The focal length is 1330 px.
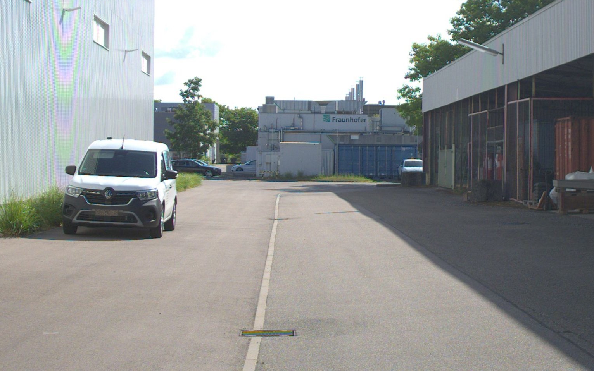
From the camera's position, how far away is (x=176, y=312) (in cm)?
1342

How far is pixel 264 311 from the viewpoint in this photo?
545 inches

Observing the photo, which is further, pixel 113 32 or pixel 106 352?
pixel 113 32

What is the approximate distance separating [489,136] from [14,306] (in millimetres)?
40272

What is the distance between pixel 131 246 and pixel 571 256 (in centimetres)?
712

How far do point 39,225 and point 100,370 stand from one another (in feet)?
45.4

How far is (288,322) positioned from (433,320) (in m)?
1.42

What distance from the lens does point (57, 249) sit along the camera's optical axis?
2039cm

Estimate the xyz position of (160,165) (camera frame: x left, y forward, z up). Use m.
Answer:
(2.71, 26.31, 0.39)

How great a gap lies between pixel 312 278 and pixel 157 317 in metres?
4.66

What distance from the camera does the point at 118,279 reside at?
16.4m

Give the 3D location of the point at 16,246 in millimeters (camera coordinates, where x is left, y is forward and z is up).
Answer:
(4432, 20969, -954)

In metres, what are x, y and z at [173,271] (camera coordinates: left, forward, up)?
(1.66, 17.91, -1.15)

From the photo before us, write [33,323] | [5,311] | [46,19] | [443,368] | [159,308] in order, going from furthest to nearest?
[46,19] → [159,308] → [5,311] → [33,323] → [443,368]

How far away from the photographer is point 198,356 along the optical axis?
1061 centimetres

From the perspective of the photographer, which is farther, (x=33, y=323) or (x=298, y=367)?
(x=33, y=323)

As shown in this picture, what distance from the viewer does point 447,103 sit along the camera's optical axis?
212 feet

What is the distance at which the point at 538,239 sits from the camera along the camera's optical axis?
79.2ft

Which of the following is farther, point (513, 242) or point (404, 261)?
point (513, 242)

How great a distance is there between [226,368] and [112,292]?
5.31 meters

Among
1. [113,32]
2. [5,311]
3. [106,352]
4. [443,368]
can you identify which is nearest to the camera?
[443,368]

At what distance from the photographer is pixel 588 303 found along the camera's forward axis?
13.6 metres

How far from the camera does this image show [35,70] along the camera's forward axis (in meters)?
35.8
